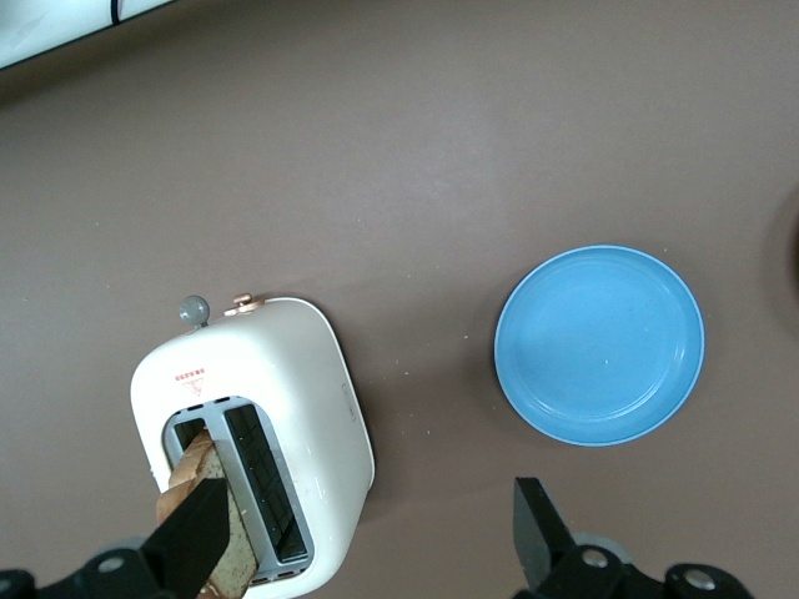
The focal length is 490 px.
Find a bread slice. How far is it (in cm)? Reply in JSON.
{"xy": [237, 567], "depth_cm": 34.5}
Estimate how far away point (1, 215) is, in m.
0.516
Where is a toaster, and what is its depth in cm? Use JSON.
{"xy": [259, 377], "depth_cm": 34.8}
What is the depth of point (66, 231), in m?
0.513
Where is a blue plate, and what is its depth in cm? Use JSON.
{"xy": [601, 340], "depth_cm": 48.2}
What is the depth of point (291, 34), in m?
0.466
